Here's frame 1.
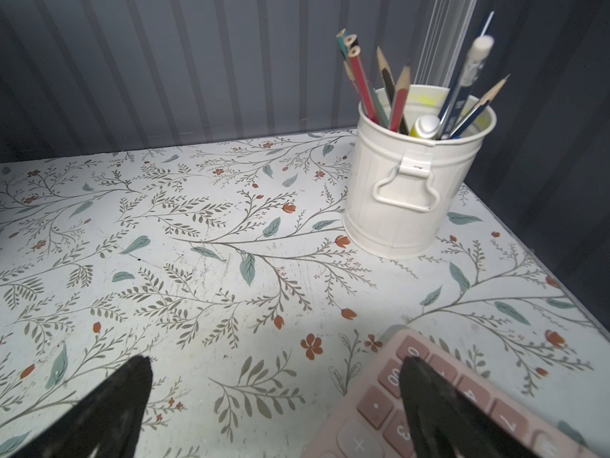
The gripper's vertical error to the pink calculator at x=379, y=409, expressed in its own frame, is 3 in down.
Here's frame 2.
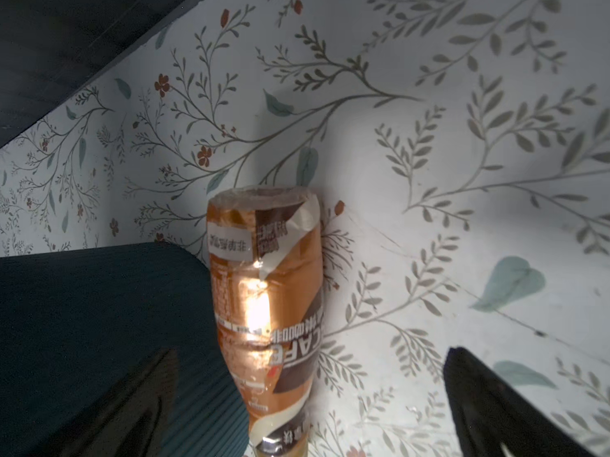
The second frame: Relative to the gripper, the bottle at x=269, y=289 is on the left.
